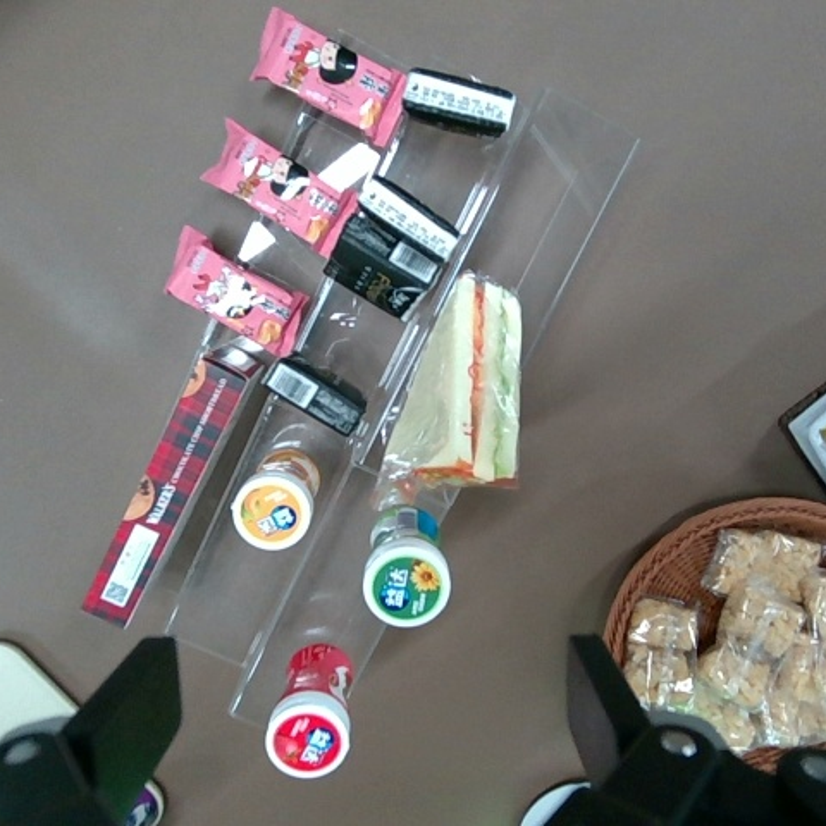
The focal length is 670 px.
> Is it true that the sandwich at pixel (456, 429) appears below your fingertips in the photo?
No.
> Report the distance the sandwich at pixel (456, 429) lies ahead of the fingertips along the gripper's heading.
Approx. 22.1 centimetres.
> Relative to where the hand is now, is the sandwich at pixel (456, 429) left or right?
Right.
